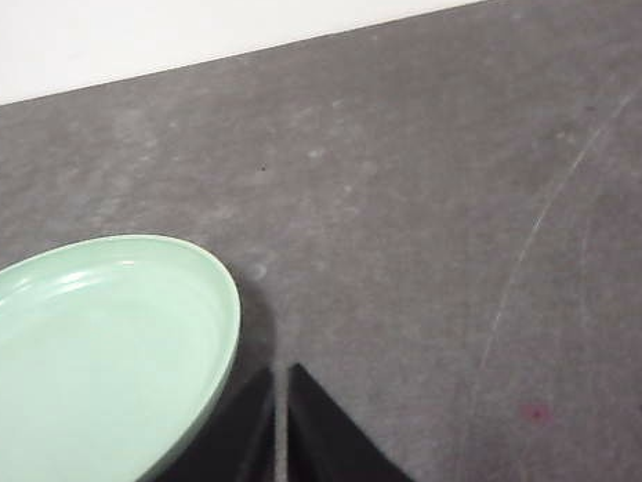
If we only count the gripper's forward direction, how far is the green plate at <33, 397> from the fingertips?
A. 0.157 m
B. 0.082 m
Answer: A
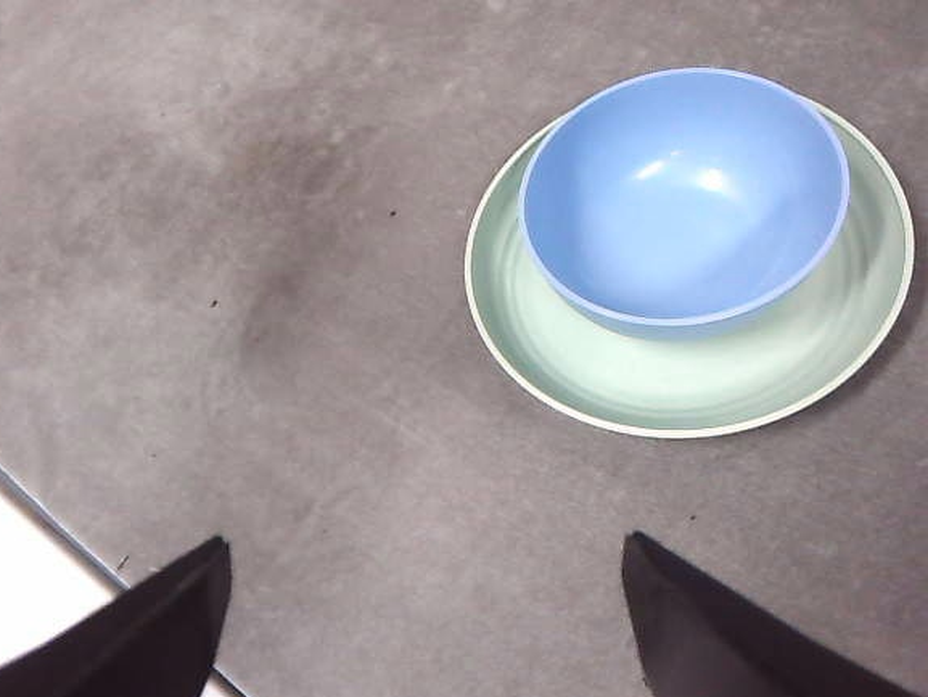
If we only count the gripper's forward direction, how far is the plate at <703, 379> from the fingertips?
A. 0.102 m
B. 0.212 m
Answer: B
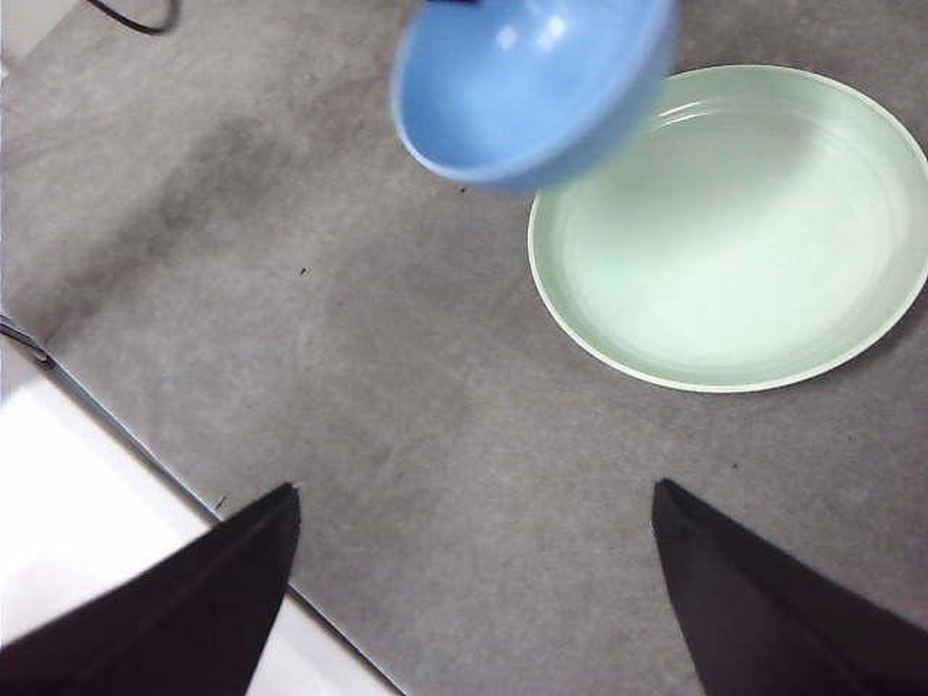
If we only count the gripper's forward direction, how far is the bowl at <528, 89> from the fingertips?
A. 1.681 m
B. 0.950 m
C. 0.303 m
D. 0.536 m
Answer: C
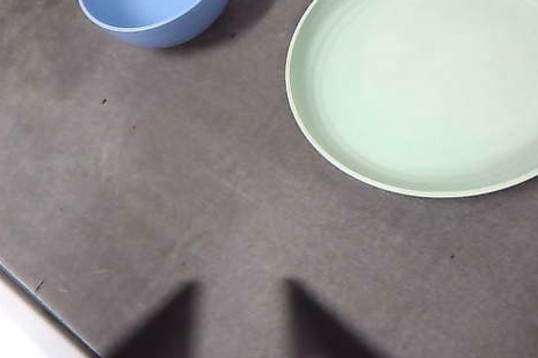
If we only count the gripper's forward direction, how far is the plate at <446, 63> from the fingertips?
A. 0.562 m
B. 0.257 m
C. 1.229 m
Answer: B
